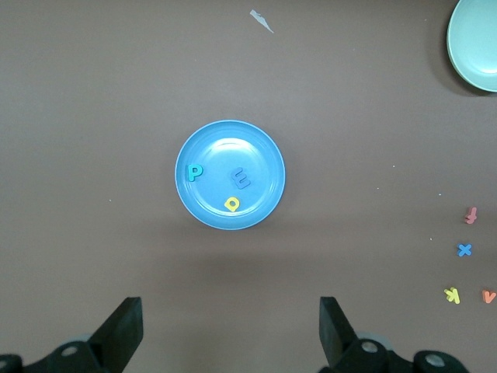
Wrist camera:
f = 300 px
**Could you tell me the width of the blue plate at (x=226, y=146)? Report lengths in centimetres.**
~19.7 cm

